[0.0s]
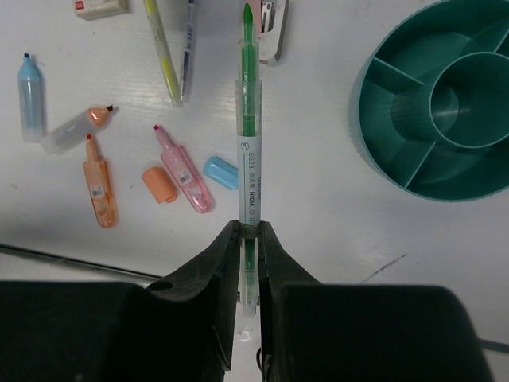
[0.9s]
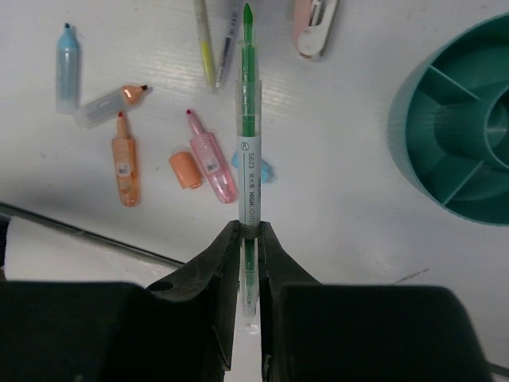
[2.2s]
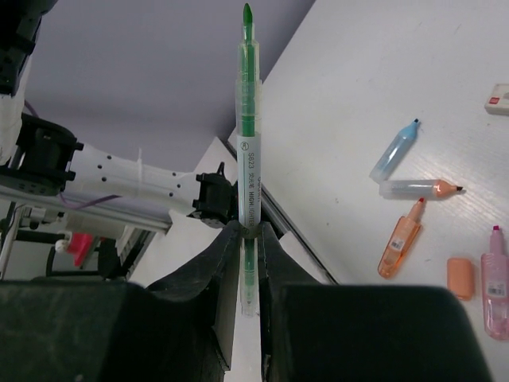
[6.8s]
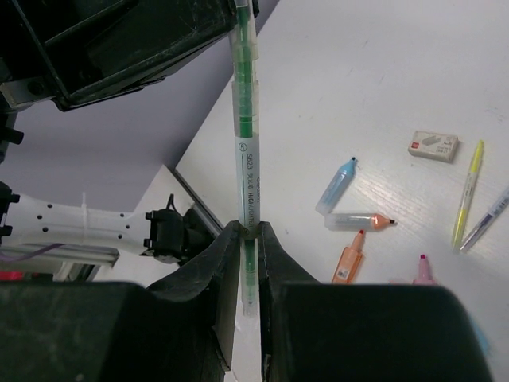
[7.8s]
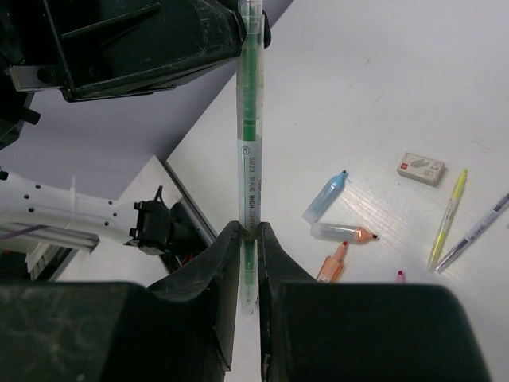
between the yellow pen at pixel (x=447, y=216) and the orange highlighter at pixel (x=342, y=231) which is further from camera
orange highlighter
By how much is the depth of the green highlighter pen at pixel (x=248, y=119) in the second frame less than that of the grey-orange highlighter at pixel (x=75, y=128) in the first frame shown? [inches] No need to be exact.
10
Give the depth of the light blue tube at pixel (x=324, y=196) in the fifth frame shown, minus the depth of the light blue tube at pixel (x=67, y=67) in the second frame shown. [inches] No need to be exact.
6
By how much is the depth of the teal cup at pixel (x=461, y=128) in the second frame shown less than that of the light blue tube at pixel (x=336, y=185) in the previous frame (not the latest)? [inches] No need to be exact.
10
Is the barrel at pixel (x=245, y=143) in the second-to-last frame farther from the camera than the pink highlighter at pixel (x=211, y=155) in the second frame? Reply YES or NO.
NO
